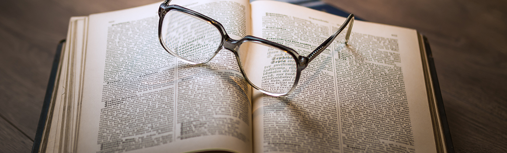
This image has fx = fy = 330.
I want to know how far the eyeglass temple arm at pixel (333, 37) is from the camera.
31 centimeters, roughly.
